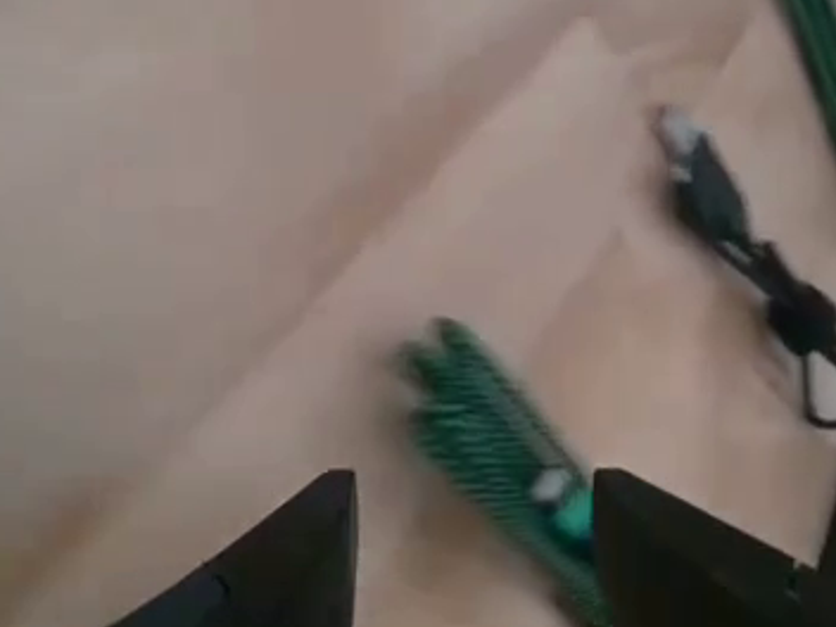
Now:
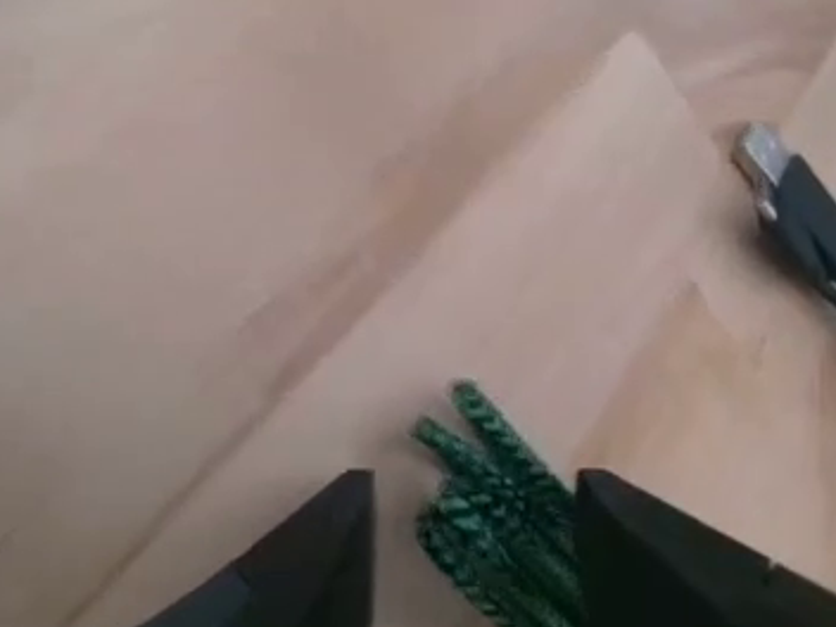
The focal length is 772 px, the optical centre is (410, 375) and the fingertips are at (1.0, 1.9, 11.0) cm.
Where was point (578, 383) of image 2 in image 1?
[528, 309]
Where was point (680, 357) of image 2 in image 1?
[605, 293]
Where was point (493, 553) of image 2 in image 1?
[474, 444]
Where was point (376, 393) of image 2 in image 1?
[365, 325]
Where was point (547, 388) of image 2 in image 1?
[504, 312]
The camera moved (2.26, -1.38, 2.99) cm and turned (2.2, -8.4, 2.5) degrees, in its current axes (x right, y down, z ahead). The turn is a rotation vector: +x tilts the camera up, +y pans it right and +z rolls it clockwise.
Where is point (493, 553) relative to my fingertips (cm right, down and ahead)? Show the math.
Same point in image 1: (474, 444)
Lens distortion: small
Corrected for the turn = (474, 444) rotated by (-2.2, 8.4, -2.5) degrees = (594, 471)
Disparity in x = 594 - 493 = 101 px
Pixels from centre = 594 - 410 = 184 px
Depth = (focal length * move right - pixels from centre * move ahead) / disparity = (772 * 2.26 - 184 * 2.99) / 101 = (1744.72 - 550.16) / 101 = 1194.56 / 101 = 11.8 cm
Right of the camera = (x - centre x) * depth / focal length = (493 - 410) * 11.8 / 772 = 1.3 cm
Down from the camera = (y - centre y) * depth / focal length = (553 - 375) * 11.8 / 772 = 2.7 cm
Offset = (right, down, depth) - fingertips = (1.3, 2.7, 11.8) - (1.0, 1.9, 11.0) = (0.3, 0.8, 0.8) cm
Between the fingers? maybe
